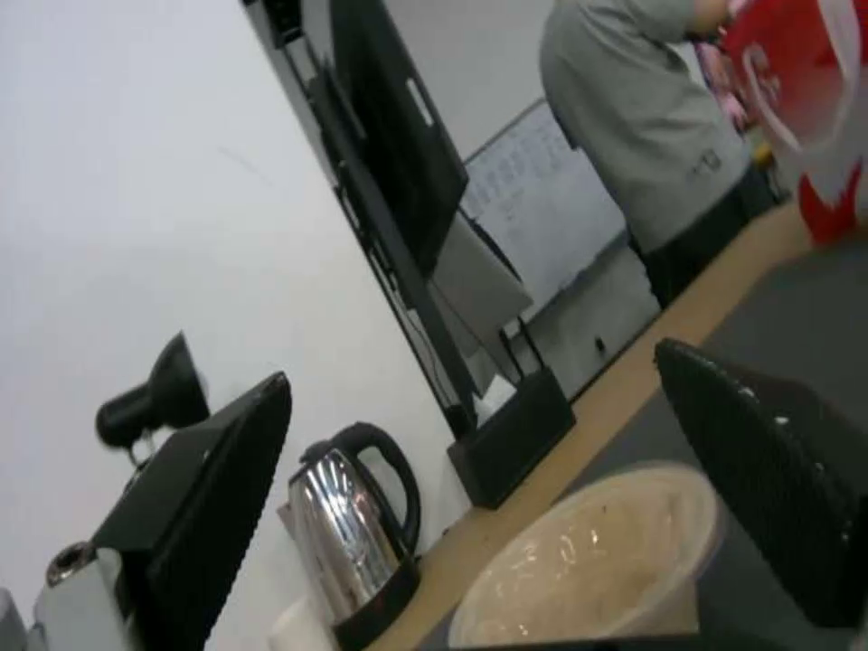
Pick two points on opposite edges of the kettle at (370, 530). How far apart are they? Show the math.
Actual size ≈ 20.0 cm
Edge pixels: (302, 560), (420, 509)
Apparent size = √((420 - 302)² + (560 - 509)²) = 129 px
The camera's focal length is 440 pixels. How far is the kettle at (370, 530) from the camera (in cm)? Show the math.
Depth = focal length × actual size / apparent size = 440 × 20.0 / 129 = 68.2 cm
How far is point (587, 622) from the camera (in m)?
0.315
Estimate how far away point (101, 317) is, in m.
0.781
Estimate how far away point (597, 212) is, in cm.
291.6
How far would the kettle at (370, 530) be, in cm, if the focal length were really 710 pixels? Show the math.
Depth = focal length × actual size / apparent size = 710 × 20.0 / 129 = 110.1 cm
